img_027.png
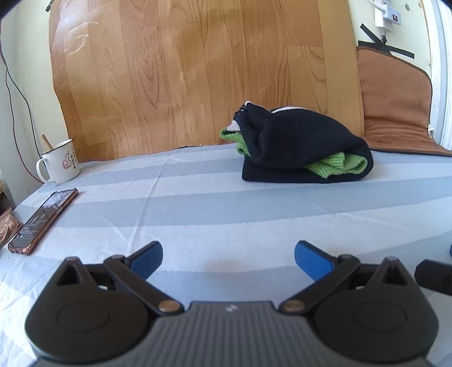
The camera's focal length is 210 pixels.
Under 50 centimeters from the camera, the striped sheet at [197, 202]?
yes
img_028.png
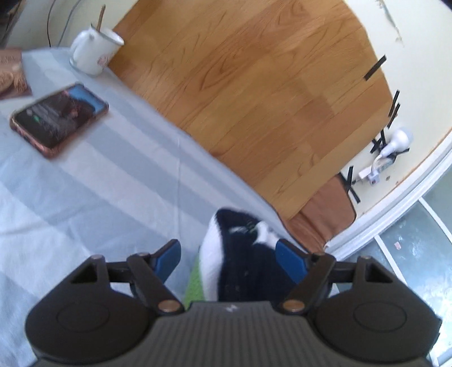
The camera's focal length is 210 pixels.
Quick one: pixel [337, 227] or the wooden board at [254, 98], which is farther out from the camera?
pixel [337, 227]
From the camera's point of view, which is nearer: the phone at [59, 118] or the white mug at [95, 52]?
the phone
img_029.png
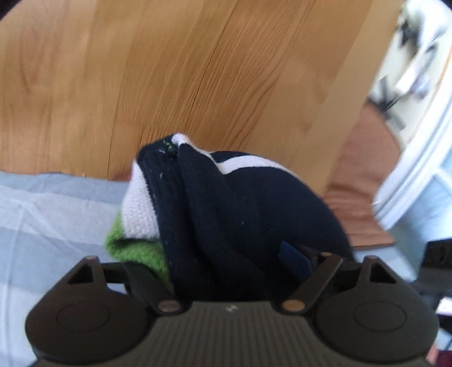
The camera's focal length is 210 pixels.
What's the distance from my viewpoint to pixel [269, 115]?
about 28.1 centimeters
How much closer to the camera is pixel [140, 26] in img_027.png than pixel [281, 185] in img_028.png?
33.4 centimeters
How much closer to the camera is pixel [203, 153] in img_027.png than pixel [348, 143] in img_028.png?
17.9 centimeters
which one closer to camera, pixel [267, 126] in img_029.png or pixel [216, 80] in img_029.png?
pixel [216, 80] in img_029.png
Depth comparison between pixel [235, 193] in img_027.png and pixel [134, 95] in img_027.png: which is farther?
pixel [134, 95] in img_027.png
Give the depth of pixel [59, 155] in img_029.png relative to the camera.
about 20.8 centimeters
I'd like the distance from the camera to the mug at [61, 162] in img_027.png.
about 35.2 centimeters
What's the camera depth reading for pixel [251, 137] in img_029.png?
about 29.6 centimeters
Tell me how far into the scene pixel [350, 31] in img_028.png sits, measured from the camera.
about 35.9 centimeters
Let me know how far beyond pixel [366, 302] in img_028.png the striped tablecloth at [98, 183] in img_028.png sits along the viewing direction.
about 13.4 centimeters
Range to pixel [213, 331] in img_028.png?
about 4.8 centimeters
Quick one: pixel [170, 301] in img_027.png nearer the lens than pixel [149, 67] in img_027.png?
yes
